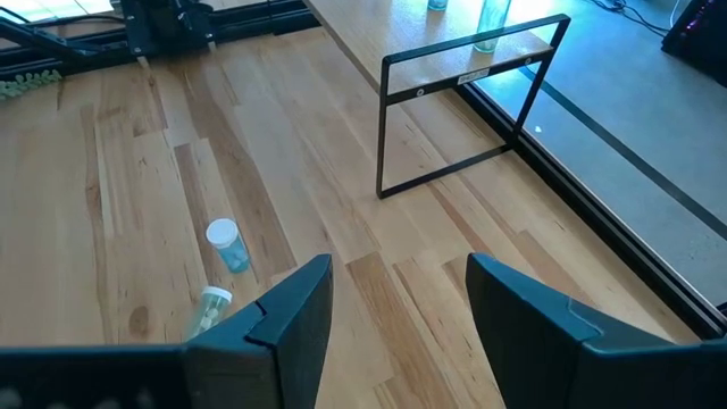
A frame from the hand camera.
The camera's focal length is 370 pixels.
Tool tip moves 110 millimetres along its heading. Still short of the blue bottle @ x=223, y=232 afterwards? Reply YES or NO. YES
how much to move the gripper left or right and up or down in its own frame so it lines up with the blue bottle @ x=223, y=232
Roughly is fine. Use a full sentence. The in-plane displacement from the gripper axis to the blue bottle @ x=223, y=232 amounts to 14 centimetres left and 8 centimetres down.
